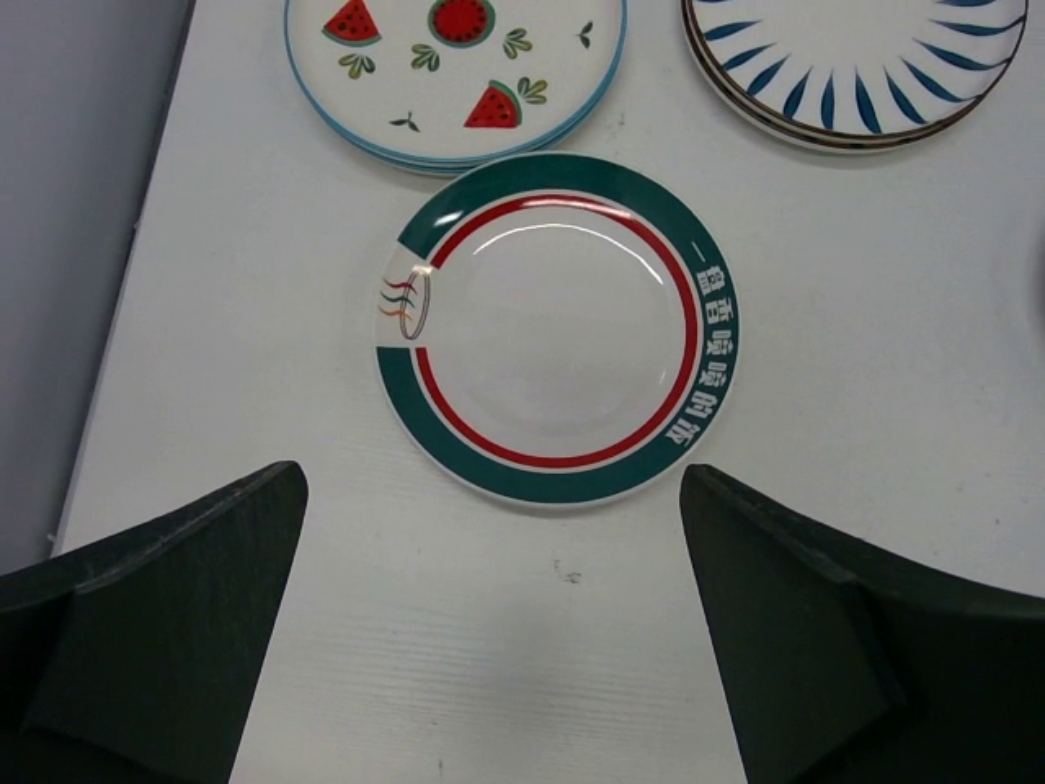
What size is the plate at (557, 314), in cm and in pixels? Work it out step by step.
True size ≈ 19.7 cm
Edge pixels: (376, 330), (738, 330)
Apparent size = 738 − 376 = 362 px
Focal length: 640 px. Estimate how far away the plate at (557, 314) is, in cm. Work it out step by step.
Distance from the camera = focal length × true size / apparent size = 640 × 19.7 / 362 = 34.8 cm
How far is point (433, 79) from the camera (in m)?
0.383
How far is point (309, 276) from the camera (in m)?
0.379
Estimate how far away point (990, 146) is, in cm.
37.8
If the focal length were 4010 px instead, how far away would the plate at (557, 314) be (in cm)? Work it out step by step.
Distance from the camera = focal length × true size / apparent size = 4010 × 19.7 / 362 = 218.2 cm
